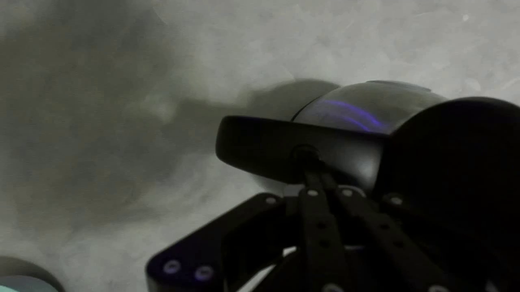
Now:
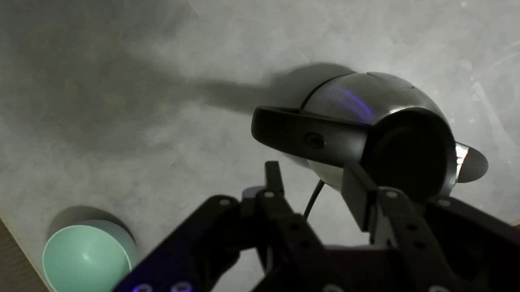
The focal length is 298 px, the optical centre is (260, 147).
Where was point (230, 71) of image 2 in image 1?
[200, 87]
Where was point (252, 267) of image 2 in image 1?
out of view
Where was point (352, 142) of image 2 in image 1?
[358, 158]
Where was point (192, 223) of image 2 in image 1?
on the gripper
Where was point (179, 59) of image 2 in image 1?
[139, 73]
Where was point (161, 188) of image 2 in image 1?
[109, 233]
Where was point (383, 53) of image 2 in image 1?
[379, 70]
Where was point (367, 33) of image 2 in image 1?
[359, 47]
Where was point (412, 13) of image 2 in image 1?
[409, 26]
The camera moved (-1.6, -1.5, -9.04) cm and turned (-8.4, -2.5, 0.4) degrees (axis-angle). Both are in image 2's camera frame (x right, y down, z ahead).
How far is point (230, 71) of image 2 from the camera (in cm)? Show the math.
Same point in image 1: (200, 87)
Lens distortion: small
With the camera's turn undone = (200, 87) rotated by (8.4, 2.5, -0.4) degrees = (211, 41)
Shift in y = 41 − 71 = -30 px
Pixels from centre = 41 − 147 = -106 px
Depth = (focal length × move down − pixels from centre × move ahead) ÷ shift = (298 × (-1.5) − (-106) × (-9.04)) ÷ (-30) = (-447 − 958.24) ÷ (-30) = -1405.24 ÷ (-30) = 46.8 cm
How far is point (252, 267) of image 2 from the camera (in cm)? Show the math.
Same point in image 1: out of view, so can't triangulate
Depth ≈ 54.1 cm
